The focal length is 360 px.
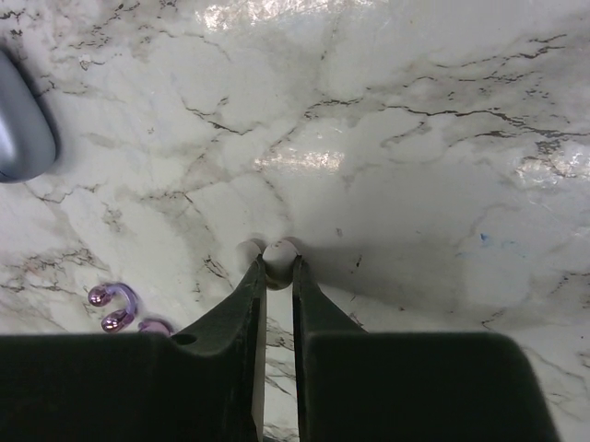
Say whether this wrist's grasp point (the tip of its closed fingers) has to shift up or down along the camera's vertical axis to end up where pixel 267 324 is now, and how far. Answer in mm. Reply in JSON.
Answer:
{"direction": "down", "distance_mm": 30}

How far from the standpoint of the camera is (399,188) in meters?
0.121

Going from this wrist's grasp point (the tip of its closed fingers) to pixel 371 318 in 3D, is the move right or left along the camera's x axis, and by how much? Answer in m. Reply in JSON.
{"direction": "right", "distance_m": 0.037}

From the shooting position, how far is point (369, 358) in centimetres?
3.2

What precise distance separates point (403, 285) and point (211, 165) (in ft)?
0.292

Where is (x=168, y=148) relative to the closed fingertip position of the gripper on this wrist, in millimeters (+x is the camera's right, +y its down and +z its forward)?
(-48, -51, 2)

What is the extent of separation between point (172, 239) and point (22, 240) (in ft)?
0.416

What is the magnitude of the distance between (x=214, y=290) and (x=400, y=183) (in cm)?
10.7

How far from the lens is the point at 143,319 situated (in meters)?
0.215

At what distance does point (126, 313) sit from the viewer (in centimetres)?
20.5

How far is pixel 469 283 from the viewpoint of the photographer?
127 mm

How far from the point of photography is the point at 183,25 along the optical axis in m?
0.124

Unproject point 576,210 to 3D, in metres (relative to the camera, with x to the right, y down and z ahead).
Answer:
(0.082, -0.004, 0.104)

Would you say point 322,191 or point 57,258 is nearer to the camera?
point 322,191

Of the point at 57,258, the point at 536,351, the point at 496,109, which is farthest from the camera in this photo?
the point at 57,258

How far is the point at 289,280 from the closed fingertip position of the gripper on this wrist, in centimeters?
0.6

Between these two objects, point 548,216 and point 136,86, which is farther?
point 136,86

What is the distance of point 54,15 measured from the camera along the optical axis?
0.142m

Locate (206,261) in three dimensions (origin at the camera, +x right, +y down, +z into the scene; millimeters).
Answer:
(-43, 18, 172)

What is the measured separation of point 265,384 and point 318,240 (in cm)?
10.3

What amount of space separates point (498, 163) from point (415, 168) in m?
0.024

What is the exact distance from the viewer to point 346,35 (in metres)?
0.107

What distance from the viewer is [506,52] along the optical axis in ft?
0.309

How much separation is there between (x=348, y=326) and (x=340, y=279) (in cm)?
6.6

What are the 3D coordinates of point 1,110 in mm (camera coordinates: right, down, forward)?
(-123, -47, 148)

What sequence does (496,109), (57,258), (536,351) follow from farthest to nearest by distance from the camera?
(57,258), (536,351), (496,109)

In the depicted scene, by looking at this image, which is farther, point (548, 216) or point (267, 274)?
point (267, 274)
